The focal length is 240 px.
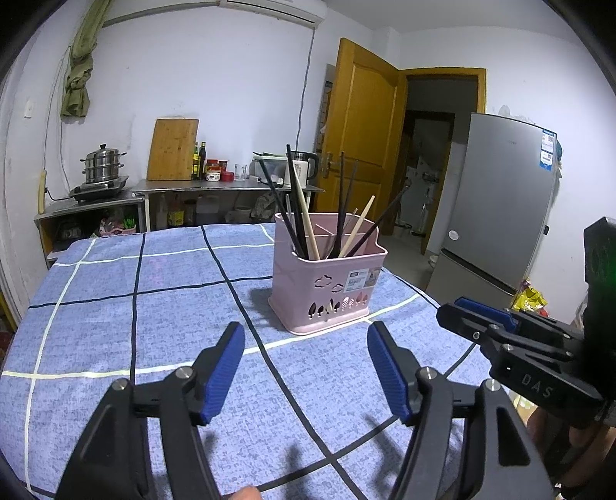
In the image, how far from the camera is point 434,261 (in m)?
2.603

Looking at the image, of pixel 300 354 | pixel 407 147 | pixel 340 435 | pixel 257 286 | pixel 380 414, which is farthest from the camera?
pixel 407 147

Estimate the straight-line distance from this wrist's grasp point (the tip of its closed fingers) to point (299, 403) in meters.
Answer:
0.132

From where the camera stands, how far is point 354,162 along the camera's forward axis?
1667 millimetres

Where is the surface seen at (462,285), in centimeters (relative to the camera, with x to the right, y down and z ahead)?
(79.5, 10.8, 100.6)

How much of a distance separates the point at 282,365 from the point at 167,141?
1.600 metres

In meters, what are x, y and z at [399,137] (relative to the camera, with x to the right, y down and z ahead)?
(0.850, -1.133, 1.784)

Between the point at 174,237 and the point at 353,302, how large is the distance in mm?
450

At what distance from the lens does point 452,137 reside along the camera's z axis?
2237 millimetres

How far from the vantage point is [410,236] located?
364.0 cm

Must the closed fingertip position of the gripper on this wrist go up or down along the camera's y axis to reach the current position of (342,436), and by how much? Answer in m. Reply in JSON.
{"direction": "down", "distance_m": 0.127}

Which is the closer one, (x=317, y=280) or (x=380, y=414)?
(x=380, y=414)

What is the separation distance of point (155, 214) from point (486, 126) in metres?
1.935

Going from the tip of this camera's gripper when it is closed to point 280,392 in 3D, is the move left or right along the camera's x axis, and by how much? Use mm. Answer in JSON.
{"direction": "left", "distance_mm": 25}

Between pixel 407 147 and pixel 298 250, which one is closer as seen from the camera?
pixel 298 250

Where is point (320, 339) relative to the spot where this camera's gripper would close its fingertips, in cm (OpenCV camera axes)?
(2.0, 6.5, 17.1)

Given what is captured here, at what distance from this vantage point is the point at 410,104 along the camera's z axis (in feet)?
8.646

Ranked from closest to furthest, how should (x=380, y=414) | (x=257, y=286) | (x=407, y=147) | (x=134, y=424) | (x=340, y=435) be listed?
(x=134, y=424) < (x=340, y=435) < (x=380, y=414) < (x=257, y=286) < (x=407, y=147)

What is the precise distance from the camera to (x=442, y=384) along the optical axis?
0.065 metres

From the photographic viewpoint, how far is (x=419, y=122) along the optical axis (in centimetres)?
277.9

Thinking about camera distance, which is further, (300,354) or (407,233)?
(407,233)

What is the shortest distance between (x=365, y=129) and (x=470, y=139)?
0.923 meters

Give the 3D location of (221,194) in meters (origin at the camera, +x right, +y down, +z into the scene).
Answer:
(-0.591, -0.496, 1.560)

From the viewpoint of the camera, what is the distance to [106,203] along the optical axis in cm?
84.3

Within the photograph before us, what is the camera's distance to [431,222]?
2.858 m

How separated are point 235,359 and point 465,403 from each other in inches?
3.80

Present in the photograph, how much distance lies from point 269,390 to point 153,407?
0.597 feet
